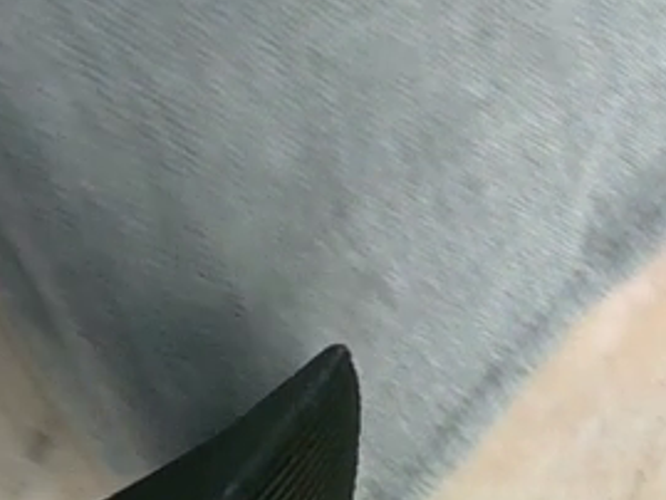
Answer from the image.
Can you estimate how far point [261, 127] is from point [253, 397]? (Unit: inches)
=> about 1.7 in
Can you see whether point [367, 241] or point [266, 11] is farther from the camera?
=> point [367, 241]
Give me the direct distance from point [367, 241] to point [68, 172]. (Unit: inches)
=> about 2.1 in
Point [33, 357] or point [253, 397]: which one is farther away from the camera?
=> point [253, 397]
How far back is point [409, 305] relative to point [68, 172], as seen by the camera? (Unit: inches)
=> about 1.9 in
Give me the range from the camera to point [261, 127]. (Unit: inches)
=> about 5.9 in
Can you measure point [266, 11] to point [33, 357]? (Unit: inches)
=> about 2.1 in
